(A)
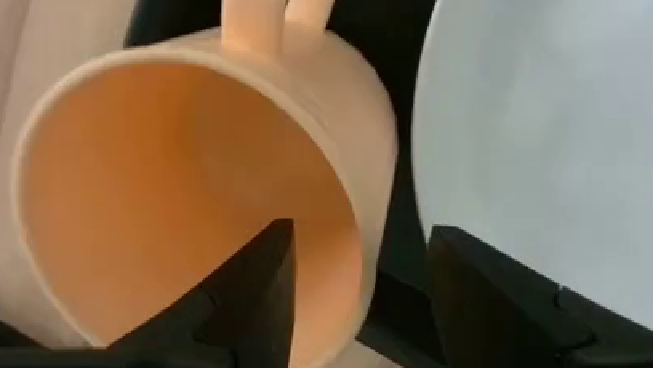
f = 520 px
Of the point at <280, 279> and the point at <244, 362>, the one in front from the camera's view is the point at <244, 362>.
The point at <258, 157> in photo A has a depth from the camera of 195 millimetres.
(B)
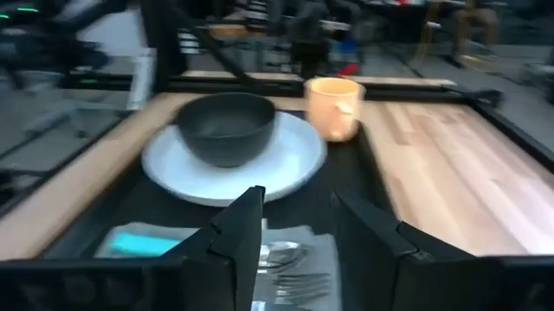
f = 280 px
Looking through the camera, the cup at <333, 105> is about 429 millimetres away.
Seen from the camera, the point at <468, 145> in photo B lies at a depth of 472 millimetres.
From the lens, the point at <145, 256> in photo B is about 274 millimetres away.
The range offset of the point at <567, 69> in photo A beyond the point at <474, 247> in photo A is 85 millimetres.
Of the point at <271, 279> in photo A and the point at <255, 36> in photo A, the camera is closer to the point at <271, 279> in photo A.
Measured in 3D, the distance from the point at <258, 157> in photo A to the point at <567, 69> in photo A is 114 millimetres.
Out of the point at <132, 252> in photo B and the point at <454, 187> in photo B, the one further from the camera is the point at <454, 187> in photo B.
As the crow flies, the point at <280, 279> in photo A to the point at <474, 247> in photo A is 35 millimetres.
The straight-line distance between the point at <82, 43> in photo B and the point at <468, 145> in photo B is 850 millimetres.
